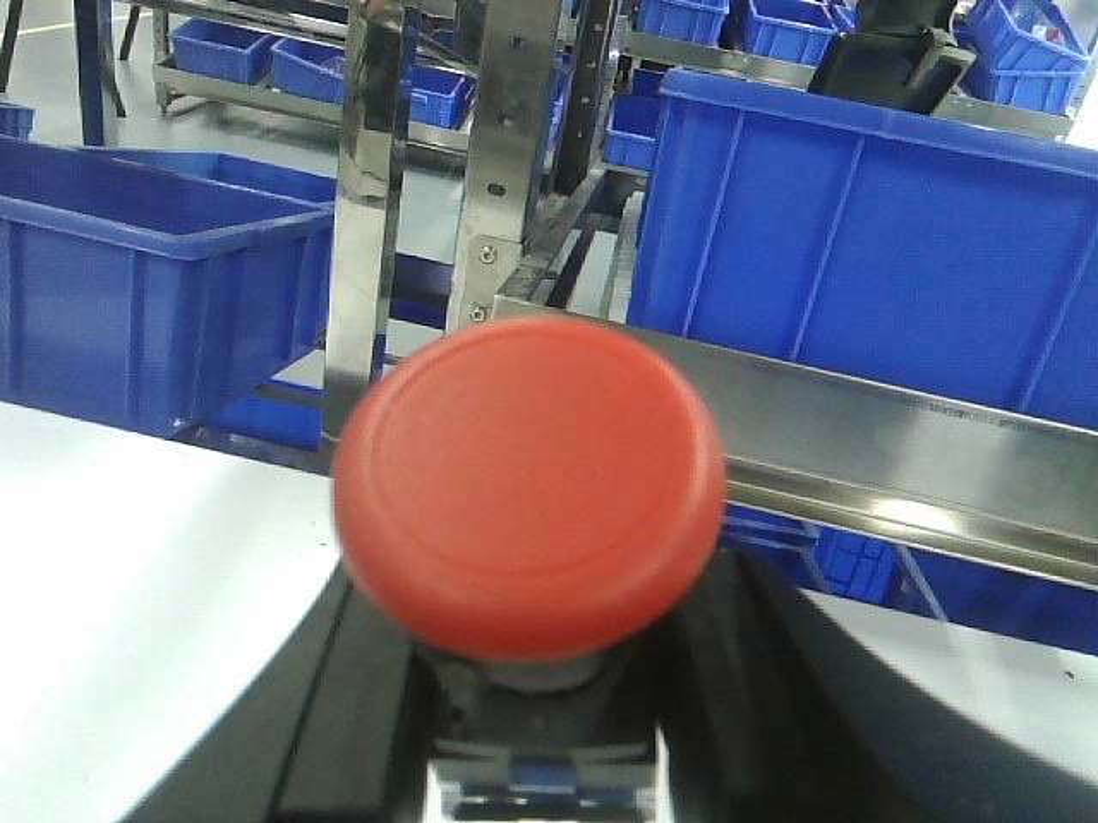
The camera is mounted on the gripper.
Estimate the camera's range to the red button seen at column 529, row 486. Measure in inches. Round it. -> 3 in or so.
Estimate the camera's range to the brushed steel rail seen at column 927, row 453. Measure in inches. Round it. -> 20 in or so.
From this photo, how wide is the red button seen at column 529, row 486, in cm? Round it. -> 4 cm wide.
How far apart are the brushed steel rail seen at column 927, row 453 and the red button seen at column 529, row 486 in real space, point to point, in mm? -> My estimate is 489 mm.
